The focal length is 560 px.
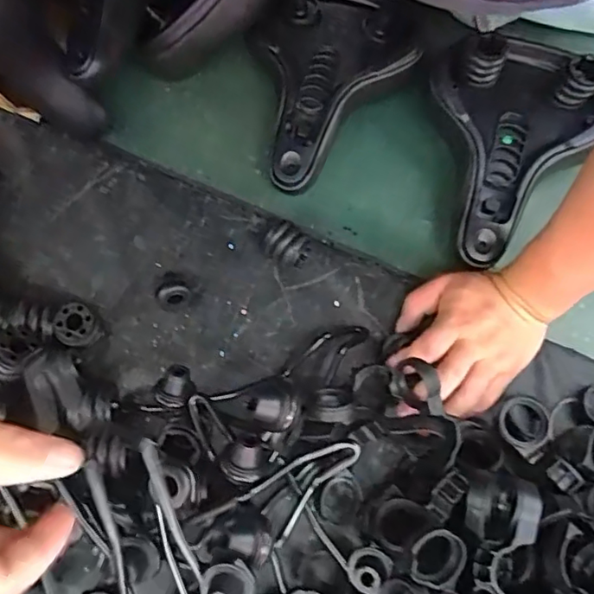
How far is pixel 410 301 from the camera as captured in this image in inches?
20.61

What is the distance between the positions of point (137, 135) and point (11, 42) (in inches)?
6.55

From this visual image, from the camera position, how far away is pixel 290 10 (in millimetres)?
594

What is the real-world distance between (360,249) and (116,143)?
0.287 meters

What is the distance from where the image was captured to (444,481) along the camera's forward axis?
0.422 m

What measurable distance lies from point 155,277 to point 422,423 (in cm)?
27.9

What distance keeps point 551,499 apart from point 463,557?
8.1 centimetres

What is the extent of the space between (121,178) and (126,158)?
3.0cm

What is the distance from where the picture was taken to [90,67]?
1.602 feet

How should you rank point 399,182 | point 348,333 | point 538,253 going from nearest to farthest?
point 538,253, point 348,333, point 399,182

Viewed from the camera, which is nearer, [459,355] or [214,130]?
[459,355]

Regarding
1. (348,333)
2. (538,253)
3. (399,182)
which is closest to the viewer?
(538,253)

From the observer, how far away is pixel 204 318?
1.712ft

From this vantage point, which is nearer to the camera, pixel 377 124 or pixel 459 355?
pixel 459 355

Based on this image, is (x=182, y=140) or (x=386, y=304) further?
(x=182, y=140)

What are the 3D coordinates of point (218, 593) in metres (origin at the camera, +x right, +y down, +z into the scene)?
(-0.046, 0.174, 0.324)

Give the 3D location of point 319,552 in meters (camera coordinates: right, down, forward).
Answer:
(0.018, 0.209, 0.455)

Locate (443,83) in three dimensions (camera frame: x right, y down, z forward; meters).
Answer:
(0.142, -0.208, 0.552)

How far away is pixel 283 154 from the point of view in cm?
55.4

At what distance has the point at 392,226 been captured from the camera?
0.584 metres

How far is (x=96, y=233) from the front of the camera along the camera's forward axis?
1.788 feet

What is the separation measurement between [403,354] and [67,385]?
0.288m

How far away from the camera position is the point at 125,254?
1.775 ft
